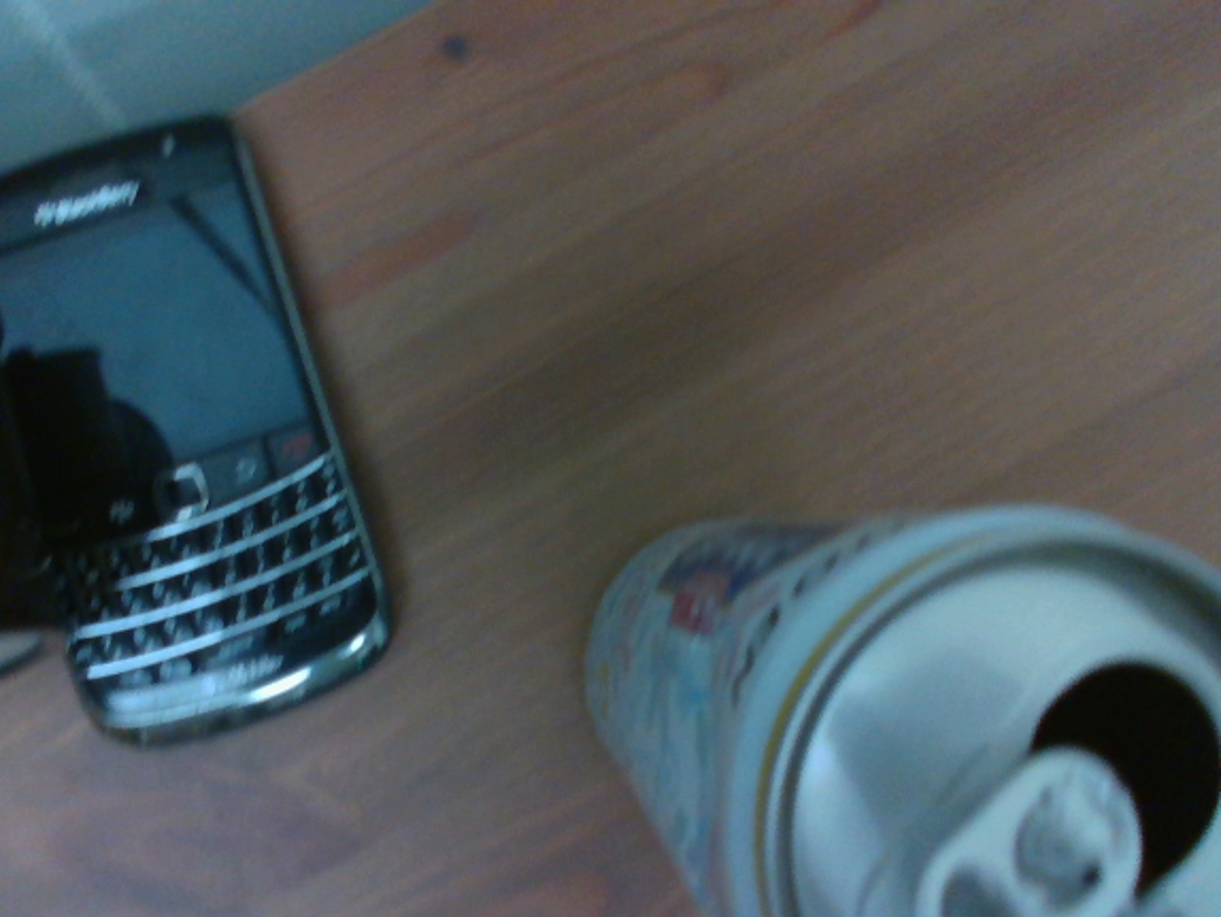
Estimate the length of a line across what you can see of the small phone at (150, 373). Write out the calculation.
Physical size: about 13.0 cm
Edges: (82, 150), (255, 714)
Size in the image = sqrt((255 - 82)^2 + (714 - 150)^2) = 590 px
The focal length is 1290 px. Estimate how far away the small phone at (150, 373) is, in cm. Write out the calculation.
Distance = focal length * physical size / size in the image = 1290 * 13.0 / 590 = 28.4 cm
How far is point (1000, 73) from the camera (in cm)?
31.0
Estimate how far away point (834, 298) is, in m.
0.306
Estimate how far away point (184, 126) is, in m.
0.290
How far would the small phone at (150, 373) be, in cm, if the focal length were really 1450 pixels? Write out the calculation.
Distance = focal length * physical size / size in the image = 1450 * 13.0 / 590 = 31.9 cm
